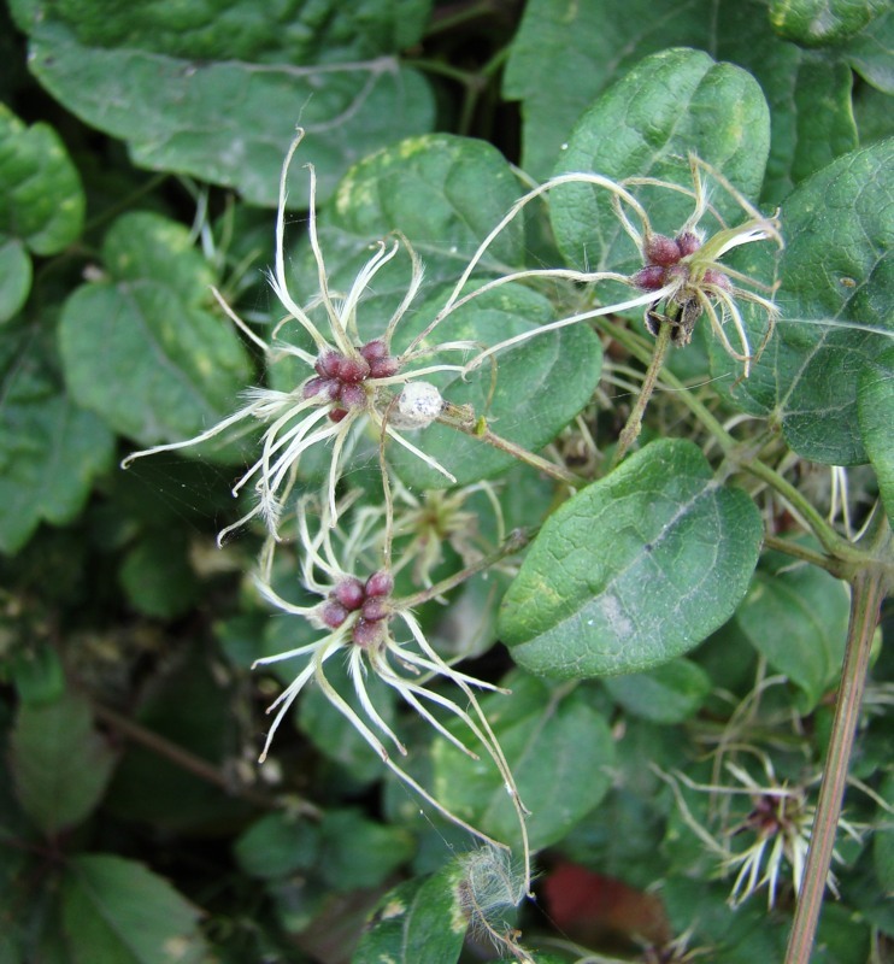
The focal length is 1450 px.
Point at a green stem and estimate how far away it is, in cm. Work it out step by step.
Position in the image: (743, 453)
Edge pixels: (604, 321), (859, 562)
Size in the image = sqrt((859 - 604)^2 + (562 - 321)^2) = 351 px
Actual size: about 3.9 cm
Distance from the camera = focal length * actual size / size in the image = 1450 * 3.9 / 351 = 16.1 cm
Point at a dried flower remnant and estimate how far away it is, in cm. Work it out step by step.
Position in the image: (331, 376)
Edge pixels: (270, 532), (378, 242)
Size in the image = sqrt((378 - 270)^2 + (532 - 242)^2) = 309 px
Actual size: about 3.2 cm
Distance from the camera = focal length * actual size / size in the image = 1450 * 3.2 / 309 = 15.0 cm
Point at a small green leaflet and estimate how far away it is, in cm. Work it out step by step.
Position in the image: (633, 569)
Edge pixels: (515, 658), (739, 489)
Size in the image = sqrt((739 - 515)^2 + (658 - 489)^2) = 281 px
Actual size: about 3.0 cm
Distance from the camera = focal length * actual size / size in the image = 1450 * 3.0 / 281 = 15.5 cm
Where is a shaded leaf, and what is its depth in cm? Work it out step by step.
Position in the image: (235, 93)
Edge pixels: (33, 71), (430, 111)
Size in the image = sqrt((430 - 33)^2 + (111 - 71)^2) = 399 px
Actual size: about 5.9 cm
Distance from the camera = focal length * actual size / size in the image = 1450 * 5.9 / 399 = 21.4 cm
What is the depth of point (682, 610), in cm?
15.3
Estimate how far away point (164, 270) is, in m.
0.211
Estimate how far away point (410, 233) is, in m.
0.180
